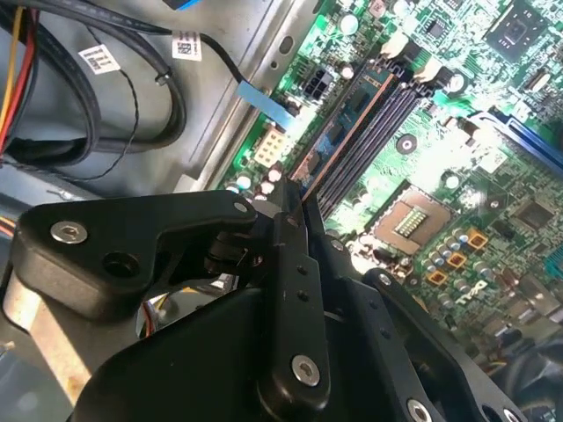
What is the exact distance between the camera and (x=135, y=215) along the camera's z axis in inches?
3.26

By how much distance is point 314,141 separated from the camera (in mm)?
188

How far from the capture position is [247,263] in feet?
0.378

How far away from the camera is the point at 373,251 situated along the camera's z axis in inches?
9.13

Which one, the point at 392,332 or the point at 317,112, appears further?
the point at 317,112

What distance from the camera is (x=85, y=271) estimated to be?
0.063 m

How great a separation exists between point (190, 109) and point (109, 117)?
4.7cm

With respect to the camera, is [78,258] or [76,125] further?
[76,125]

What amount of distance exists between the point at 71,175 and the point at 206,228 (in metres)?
0.163

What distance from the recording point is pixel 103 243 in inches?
2.79

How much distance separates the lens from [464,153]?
20.0 centimetres

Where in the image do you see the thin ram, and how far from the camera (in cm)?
(345, 123), 18.2 cm

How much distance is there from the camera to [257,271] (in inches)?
4.36

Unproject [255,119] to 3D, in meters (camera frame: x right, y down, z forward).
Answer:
(-0.014, -0.049, 0.188)

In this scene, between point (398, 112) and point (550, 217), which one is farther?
point (550, 217)

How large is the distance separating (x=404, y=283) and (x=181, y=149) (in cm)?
17.8

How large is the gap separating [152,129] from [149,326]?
0.391ft

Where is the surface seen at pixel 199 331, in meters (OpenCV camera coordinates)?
(-0.016, 0.024, 0.069)
